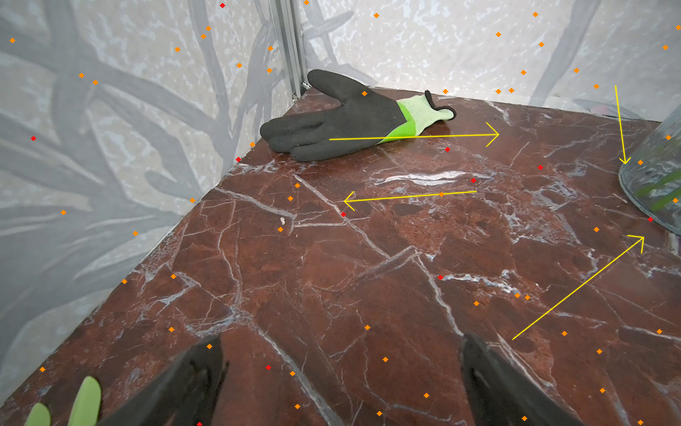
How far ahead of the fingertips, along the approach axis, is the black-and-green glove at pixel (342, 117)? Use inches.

10.3 in

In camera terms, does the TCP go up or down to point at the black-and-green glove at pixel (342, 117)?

Up

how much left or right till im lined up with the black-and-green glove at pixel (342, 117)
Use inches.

0.2 in to the right

